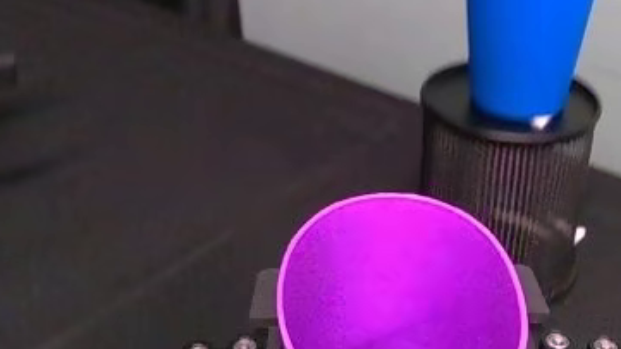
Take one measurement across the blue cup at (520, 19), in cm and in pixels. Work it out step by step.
True size ≈ 5.0 cm
Edge pixels: (468, 19), (587, 19)
Apparent size = 587 − 468 = 119 px
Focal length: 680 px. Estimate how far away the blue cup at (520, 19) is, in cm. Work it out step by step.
Distance from the camera = focal length × true size ÷ apparent size = 680 × 5.0 ÷ 119 = 28.6 cm
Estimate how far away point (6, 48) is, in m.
0.64
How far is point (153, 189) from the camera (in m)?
0.42
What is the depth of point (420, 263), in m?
0.17
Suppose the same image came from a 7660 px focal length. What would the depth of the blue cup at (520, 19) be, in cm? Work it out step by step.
Distance from the camera = focal length × true size ÷ apparent size = 7660 × 5.0 ÷ 119 = 321.8 cm
